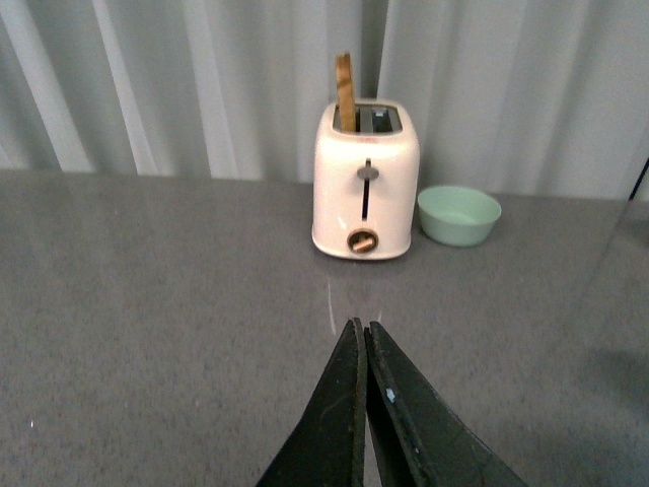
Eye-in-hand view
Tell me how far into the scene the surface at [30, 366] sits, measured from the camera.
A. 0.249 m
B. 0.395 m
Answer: B
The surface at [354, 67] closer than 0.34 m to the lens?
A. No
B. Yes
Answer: A
